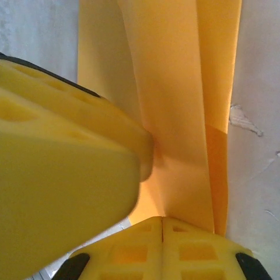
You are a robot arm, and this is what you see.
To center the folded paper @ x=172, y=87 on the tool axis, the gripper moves 0.3cm right and 5.5cm up.
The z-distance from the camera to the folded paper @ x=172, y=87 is 7.7cm.
